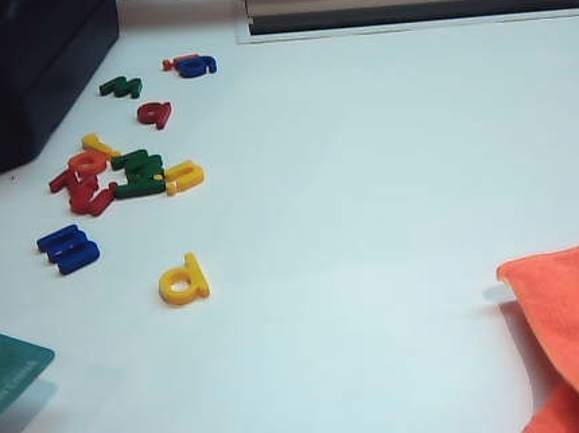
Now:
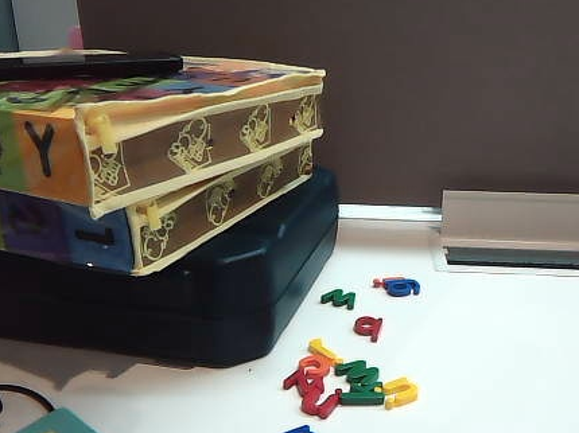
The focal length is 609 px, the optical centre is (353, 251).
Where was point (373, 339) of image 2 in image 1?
[159, 126]
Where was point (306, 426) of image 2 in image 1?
[73, 226]
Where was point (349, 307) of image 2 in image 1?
[134, 95]
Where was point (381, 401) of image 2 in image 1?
[162, 188]
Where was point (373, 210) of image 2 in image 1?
out of view
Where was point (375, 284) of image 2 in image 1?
[165, 66]
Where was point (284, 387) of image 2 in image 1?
[52, 191]
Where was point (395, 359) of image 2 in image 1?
[182, 144]
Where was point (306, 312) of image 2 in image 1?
[83, 107]
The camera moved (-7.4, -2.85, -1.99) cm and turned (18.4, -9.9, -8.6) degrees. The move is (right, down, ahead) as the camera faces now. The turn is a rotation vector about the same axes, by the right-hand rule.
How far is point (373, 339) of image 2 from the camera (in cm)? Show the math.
Match in image 1: (159, 126)
Lens distortion: small
With the camera's turn undone = (159, 126) rotated by (-18.4, 9.9, 8.6) degrees = (278, 306)
Parallax in x = 278 - 373 = -95 px
Pixels from centre = 278 - 353 = -75 px
Depth = (focal length × move right - pixels from centre × move ahead) / parallax = (609 × (-7.4) - (-75) × (-1.99)) / (-95) = (-4506.6 - 149.25) / (-95) = -4655.85 / (-95) = 49.0 cm
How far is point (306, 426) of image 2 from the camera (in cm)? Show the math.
Match in image 1: (73, 226)
Lens distortion: small
With the camera's turn undone = (73, 226) rotated by (-18.4, 9.9, 8.6) degrees = (179, 388)
Parallax in x = 179 - 306 = -127 px
Pixels from centre = 179 - 353 = -174 px
Depth = (focal length × move right - pixels from centre × move ahead) / parallax = (609 × (-7.4) - (-174) × (-1.99)) / (-127) = (-4506.6 - 346.26) / (-127) = -4852.86 / (-127) = 38.2 cm
